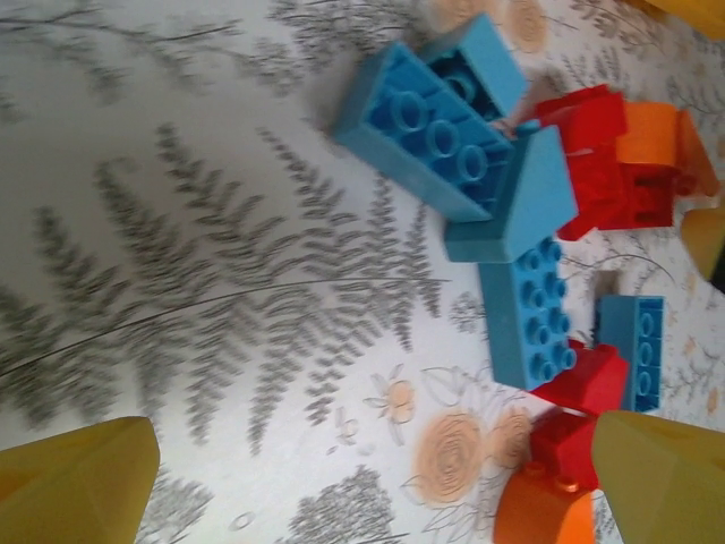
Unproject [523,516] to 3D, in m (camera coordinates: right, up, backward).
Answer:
(0.071, -0.109, -0.196)

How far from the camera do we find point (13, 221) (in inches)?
4.13

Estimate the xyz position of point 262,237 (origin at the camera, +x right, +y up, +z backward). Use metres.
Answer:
(-0.033, 0.011, -0.140)

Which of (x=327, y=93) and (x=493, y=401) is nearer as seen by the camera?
(x=327, y=93)

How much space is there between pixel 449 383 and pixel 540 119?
12.6 centimetres

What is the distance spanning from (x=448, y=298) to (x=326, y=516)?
0.09m

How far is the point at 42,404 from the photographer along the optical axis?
0.11 m

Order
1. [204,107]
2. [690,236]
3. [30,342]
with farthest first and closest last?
[690,236] → [204,107] → [30,342]

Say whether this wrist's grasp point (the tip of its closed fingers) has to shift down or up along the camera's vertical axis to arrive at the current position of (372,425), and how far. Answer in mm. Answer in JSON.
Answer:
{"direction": "down", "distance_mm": 23}

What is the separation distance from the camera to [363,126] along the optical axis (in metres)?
0.13

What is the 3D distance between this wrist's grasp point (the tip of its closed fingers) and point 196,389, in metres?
0.06

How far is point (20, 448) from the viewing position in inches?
3.01

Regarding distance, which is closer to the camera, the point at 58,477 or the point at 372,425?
the point at 58,477

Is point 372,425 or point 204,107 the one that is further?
point 372,425

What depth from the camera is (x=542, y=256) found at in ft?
0.61

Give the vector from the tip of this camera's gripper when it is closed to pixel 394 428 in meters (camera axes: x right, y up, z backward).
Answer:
(0.009, -0.026, -0.077)

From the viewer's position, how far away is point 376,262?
0.540ft

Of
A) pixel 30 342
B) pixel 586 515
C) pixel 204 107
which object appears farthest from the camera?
pixel 586 515

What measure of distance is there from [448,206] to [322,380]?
3.09 inches

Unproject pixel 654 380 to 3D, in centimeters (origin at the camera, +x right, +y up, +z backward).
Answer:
(16.1, -6.0, -24.5)

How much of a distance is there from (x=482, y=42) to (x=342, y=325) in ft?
0.35

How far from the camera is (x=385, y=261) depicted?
16.7 centimetres

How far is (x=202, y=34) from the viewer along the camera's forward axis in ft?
0.42

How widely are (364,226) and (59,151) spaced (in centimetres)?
9.3

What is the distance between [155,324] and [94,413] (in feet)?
0.09

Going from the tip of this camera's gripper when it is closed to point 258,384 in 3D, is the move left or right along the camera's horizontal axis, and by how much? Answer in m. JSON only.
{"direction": "left", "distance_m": 0.036}

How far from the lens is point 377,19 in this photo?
16.2cm
